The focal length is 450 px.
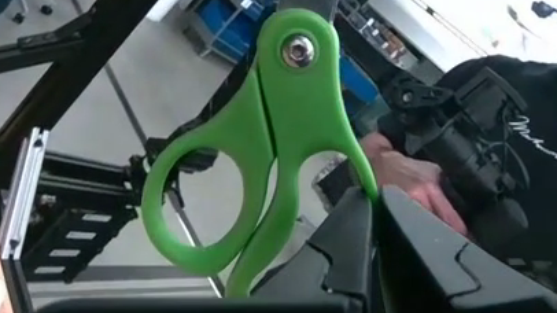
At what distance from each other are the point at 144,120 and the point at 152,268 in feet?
4.174

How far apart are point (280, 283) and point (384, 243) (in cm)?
3.2

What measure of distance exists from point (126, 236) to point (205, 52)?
3215mm

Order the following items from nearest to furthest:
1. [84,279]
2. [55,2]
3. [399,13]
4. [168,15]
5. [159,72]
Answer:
[84,279] → [55,2] → [159,72] → [399,13] → [168,15]

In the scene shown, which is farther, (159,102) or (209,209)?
(159,102)

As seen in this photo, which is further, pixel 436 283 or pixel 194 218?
pixel 194 218

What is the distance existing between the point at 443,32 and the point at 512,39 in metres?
0.653

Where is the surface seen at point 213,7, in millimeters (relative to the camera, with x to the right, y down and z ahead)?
(-690, -1602, 4810)

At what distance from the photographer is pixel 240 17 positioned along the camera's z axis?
15.190 feet

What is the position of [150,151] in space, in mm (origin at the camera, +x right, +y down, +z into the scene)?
(-208, -9, 765)

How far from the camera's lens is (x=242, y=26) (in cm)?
468.8

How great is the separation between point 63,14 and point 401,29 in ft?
9.526

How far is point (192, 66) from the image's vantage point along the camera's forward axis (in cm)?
458.2

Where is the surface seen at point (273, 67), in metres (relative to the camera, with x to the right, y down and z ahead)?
(-0.001, -0.019, 0.095)

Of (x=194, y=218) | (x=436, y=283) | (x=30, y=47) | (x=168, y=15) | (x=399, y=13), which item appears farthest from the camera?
(x=168, y=15)

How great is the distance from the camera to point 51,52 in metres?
0.505

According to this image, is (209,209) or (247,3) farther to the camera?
(247,3)

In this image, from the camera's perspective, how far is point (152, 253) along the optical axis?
7.035 feet

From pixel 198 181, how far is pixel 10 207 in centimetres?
243.8

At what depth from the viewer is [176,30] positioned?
200.40 inches

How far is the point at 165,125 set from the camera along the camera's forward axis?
10.565 ft

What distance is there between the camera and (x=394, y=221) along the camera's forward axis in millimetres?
83

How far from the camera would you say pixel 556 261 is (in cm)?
59.5
